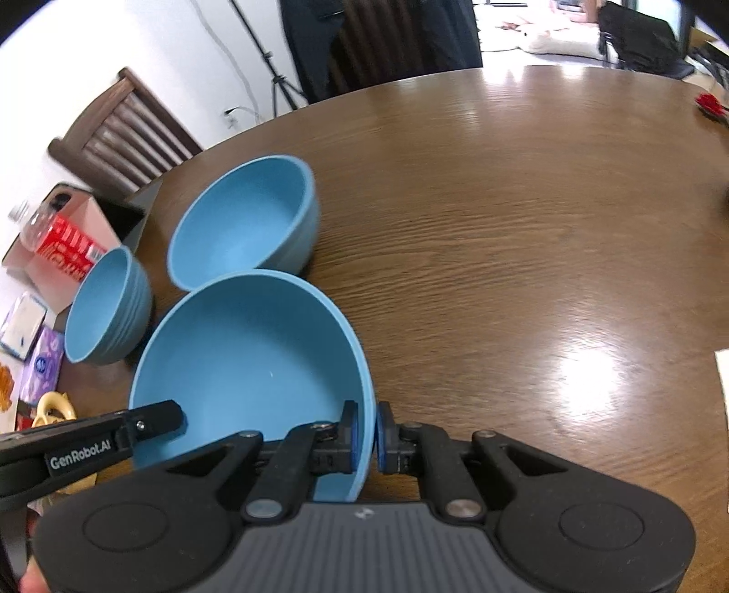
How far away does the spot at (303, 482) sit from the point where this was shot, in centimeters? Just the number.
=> 7.3
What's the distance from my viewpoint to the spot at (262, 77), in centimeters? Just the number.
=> 120.0
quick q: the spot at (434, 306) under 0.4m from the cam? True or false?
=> true
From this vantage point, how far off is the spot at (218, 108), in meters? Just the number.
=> 1.162
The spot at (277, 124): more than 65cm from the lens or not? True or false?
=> false
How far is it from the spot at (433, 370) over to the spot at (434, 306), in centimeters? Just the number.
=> 5.2
